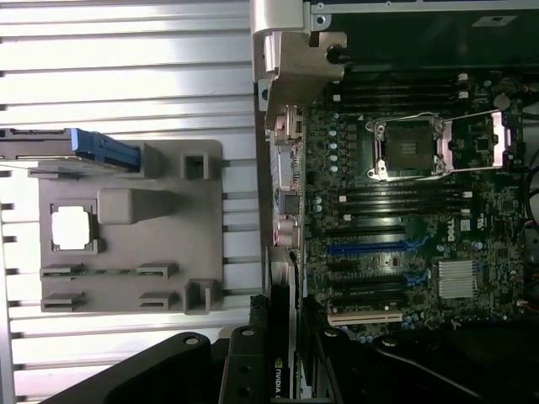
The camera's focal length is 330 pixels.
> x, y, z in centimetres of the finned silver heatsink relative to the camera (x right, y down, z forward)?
(22.7, 8.2, 39.5)
